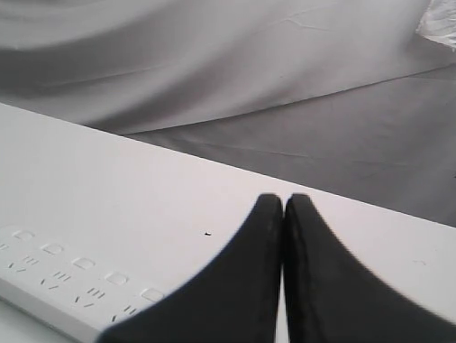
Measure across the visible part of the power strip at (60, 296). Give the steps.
Physical size ≈ 7.8 cm
Edges: (47, 324), (82, 253)
Size in pixels = √((82 − 47)² + (324 − 253)²) = 79 px
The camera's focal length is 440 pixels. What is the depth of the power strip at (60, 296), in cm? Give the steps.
Depth = focal length × physical size / size in pixels = 440 × 7.8 / 79 = 43.4 cm
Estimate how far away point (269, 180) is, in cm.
75.3
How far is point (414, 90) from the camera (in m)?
1.166
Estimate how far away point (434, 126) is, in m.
1.173
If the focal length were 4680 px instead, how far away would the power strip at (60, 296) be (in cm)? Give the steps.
Depth = focal length × physical size / size in pixels = 4680 × 7.8 / 79 = 462.1 cm
